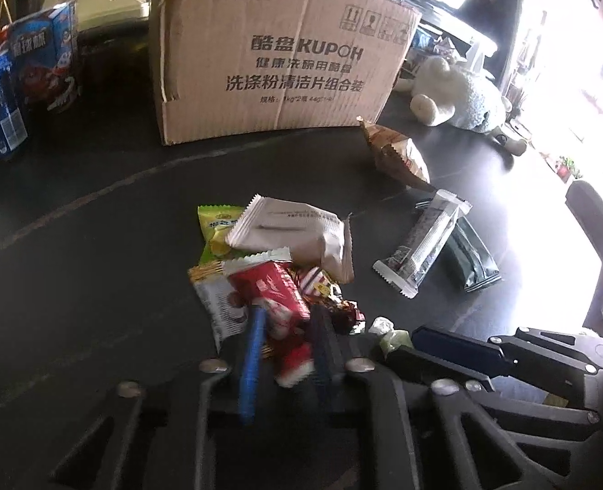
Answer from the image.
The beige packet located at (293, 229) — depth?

approx. 14.7 cm

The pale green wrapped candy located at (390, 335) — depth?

approx. 14.1 cm

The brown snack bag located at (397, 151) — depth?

approx. 20.3 cm

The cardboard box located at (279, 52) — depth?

approx. 17.4 cm

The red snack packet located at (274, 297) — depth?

approx. 11.8 cm

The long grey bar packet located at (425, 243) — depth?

approx. 17.5 cm

